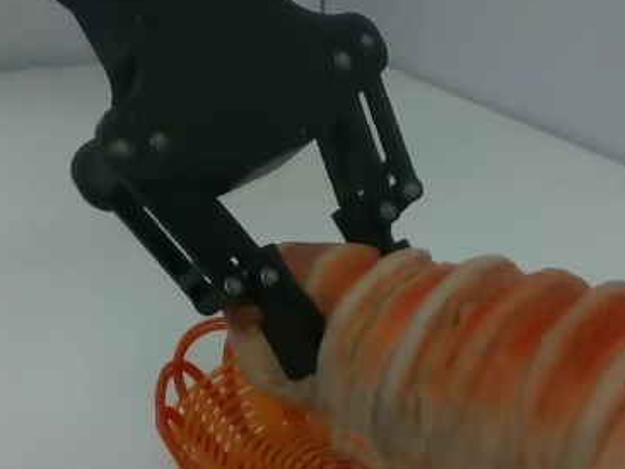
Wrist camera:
- Say which is more distant from the camera: the point at column 552, row 434 or the point at column 408, row 217. Reply in plain English.
- The point at column 408, row 217, by depth.
- If I'm looking through this camera, how far away is the point at column 453, row 77 (mm)? Reply in plain English.
- The point at column 453, row 77 sits about 784 millimeters away.
- Give the depth of the point at column 588, row 21 relative to the camera. Report lengths in mm. Reply in plain English.
- That's 649 millimeters.
- 200 millimeters — is the point at column 122, row 316 closer than that to the camera? Answer yes or no.
- no
- Which is at a greater distance from the camera, the point at column 297, row 437 or the point at column 571, row 207? Reply in plain English.
- The farther one is the point at column 571, row 207.
